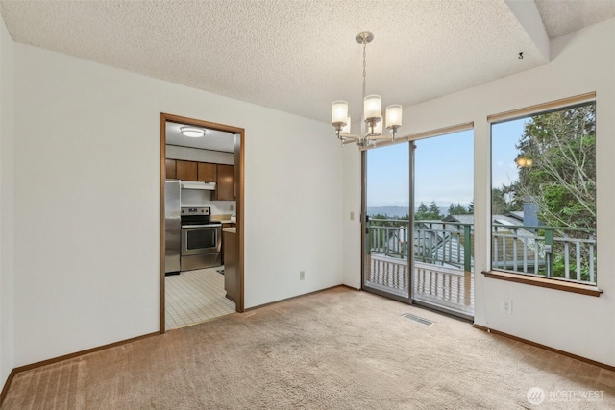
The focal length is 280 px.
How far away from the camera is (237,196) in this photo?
3.29m

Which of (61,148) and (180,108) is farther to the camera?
(180,108)

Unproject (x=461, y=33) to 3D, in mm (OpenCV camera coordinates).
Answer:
(1128, -1258, 2020)

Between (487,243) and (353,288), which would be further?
(353,288)

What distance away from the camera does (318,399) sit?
5.88ft

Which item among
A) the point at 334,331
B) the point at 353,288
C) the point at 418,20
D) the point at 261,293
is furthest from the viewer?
the point at 353,288

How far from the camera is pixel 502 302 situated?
269 centimetres

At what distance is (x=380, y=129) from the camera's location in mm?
1987

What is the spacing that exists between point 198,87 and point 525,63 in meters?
3.12

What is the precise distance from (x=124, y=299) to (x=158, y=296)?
281 mm

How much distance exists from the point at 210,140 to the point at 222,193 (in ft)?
4.31

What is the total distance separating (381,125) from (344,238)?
8.53 feet

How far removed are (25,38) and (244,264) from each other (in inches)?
106

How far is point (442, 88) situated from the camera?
2.98 meters

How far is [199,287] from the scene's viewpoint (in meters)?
4.30

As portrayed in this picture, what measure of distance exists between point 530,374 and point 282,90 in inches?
130

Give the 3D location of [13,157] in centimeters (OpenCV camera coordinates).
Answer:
(-219, -35, 206)

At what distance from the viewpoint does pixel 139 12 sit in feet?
5.91

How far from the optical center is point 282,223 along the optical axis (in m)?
3.65

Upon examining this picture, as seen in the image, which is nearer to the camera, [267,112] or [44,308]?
[44,308]

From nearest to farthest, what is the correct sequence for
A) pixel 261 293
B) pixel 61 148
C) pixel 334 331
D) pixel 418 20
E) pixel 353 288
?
pixel 418 20, pixel 61 148, pixel 334 331, pixel 261 293, pixel 353 288

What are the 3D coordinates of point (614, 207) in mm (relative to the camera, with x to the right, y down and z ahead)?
(2321, 22, 2088)

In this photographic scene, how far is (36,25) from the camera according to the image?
191cm
